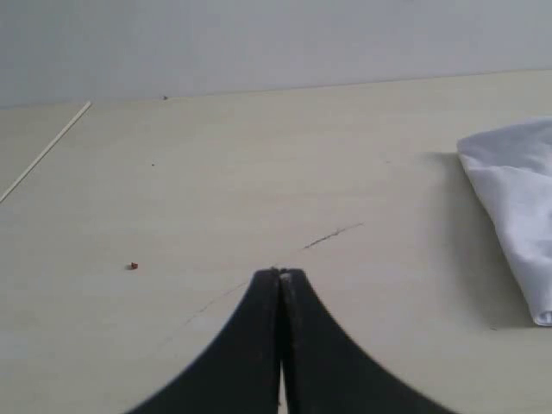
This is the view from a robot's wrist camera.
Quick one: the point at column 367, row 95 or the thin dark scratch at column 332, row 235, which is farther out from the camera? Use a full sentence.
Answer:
Of the thin dark scratch at column 332, row 235 and the point at column 367, row 95, the more remote from the camera is the point at column 367, row 95.
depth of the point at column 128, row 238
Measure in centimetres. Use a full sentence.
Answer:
Along the camera's viewing axis, the point at column 128, row 238 is 40.9cm out.
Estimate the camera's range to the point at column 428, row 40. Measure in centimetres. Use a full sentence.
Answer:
The depth of the point at column 428, row 40 is 61.9cm.
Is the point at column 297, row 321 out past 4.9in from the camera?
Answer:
No.
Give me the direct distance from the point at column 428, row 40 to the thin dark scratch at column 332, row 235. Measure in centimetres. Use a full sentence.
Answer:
A straight line from the point at column 428, row 40 to the thin dark scratch at column 332, row 235 would be 38.5cm long.
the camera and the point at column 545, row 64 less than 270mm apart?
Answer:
No.
